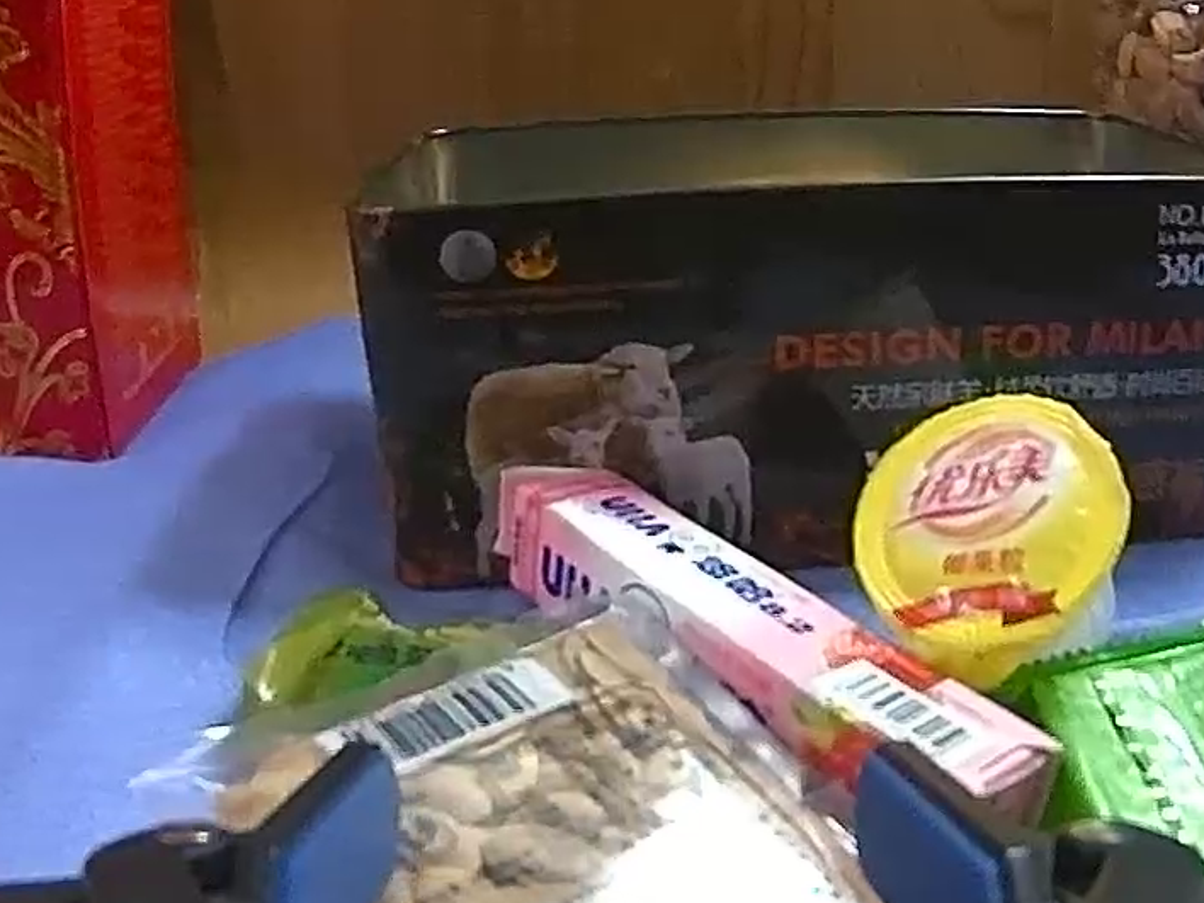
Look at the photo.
Would a small pan to the left move the yellow-lidded jelly cup closer to the edge of the picture?
yes
After spinning the image half a turn, is the open black tin at pixel x=820, y=327 on the left-hand side?
yes
